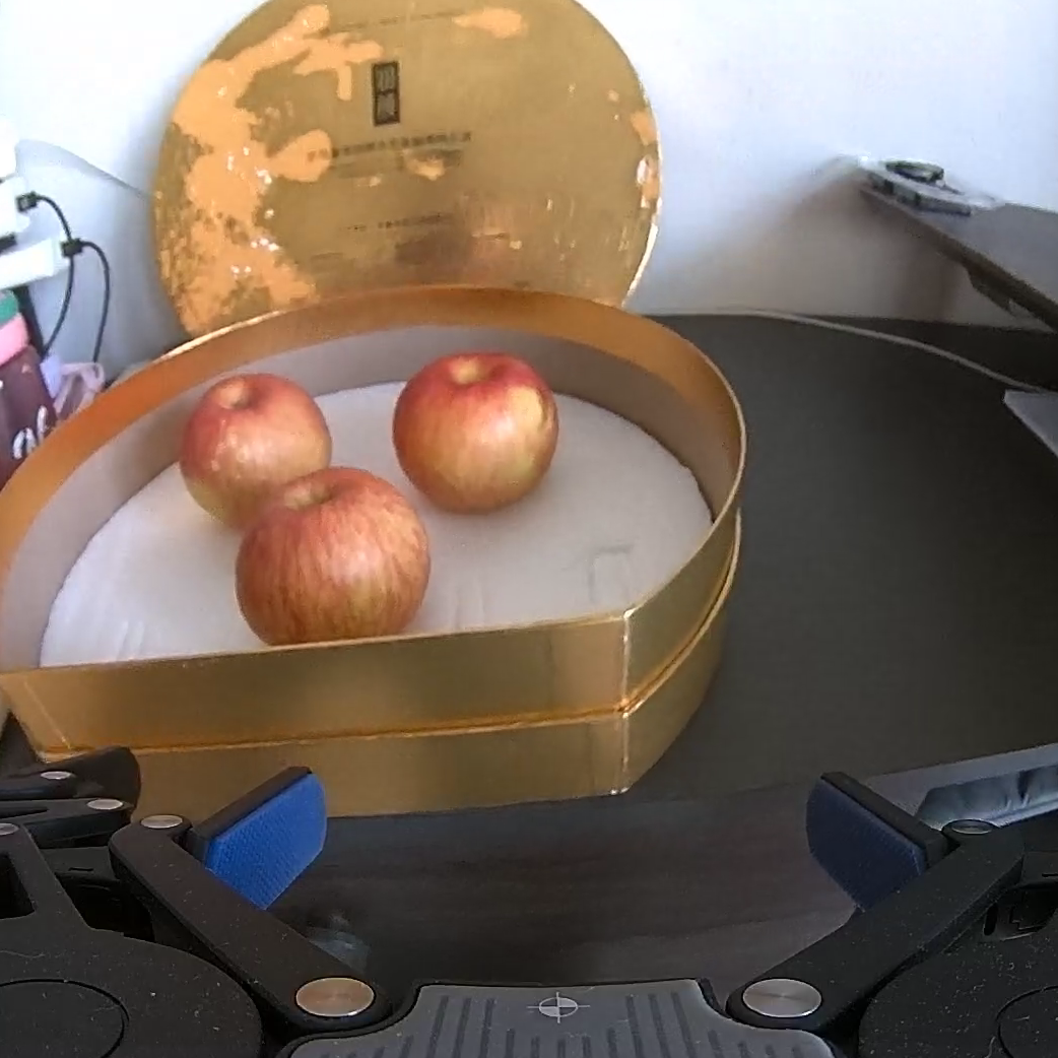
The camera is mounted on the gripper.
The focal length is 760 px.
How far does the apple @ (474, 421) lie from the point of view of this shot?
Answer: Maybe 13.0 inches.
What's the apple @ (474, 421)'s width?
Answer: The apple @ (474, 421): about 3.1 inches.
